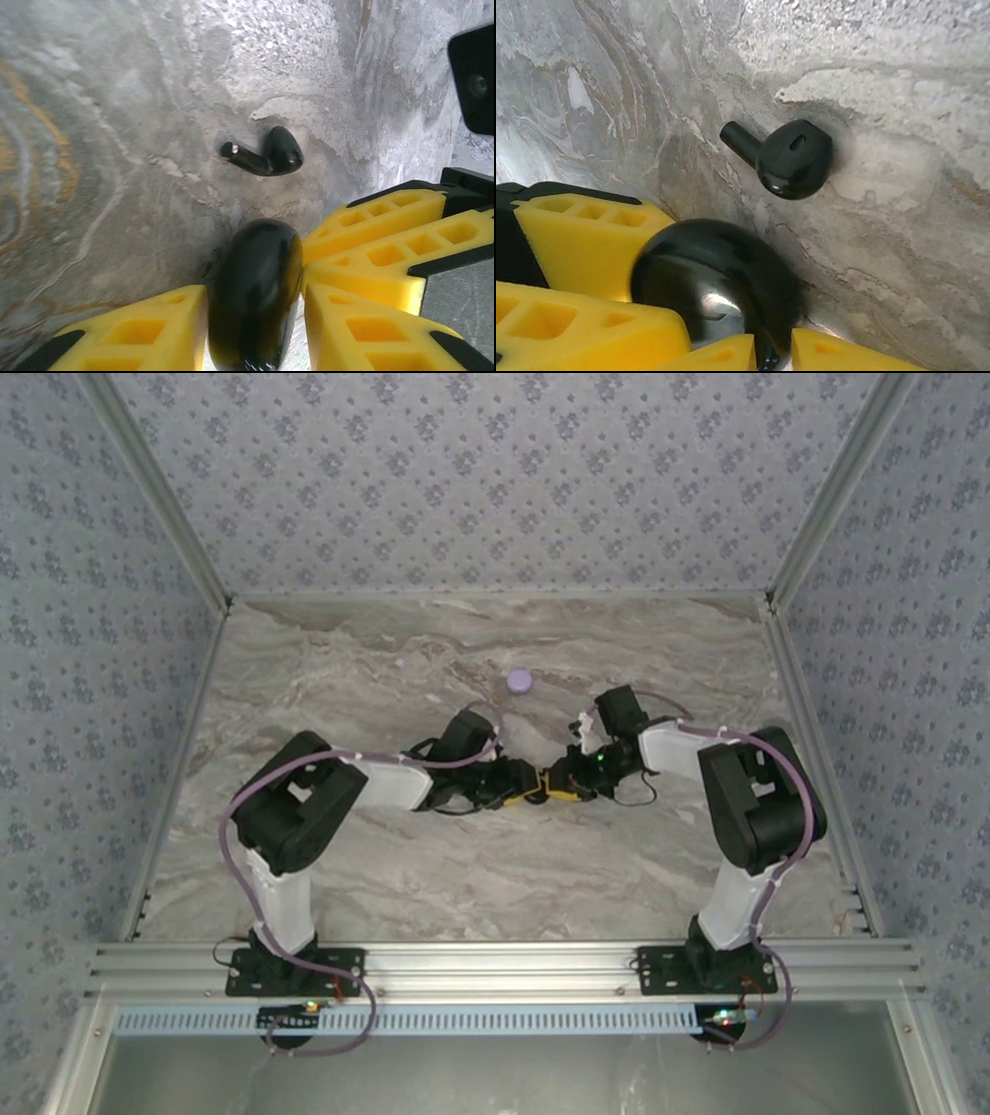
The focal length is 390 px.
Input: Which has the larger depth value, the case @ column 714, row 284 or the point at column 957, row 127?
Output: The case @ column 714, row 284.
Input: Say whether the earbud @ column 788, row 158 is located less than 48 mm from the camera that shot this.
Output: No.
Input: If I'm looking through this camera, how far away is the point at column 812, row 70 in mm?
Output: 78 mm.
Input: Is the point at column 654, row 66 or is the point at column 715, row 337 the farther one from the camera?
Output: The point at column 654, row 66.
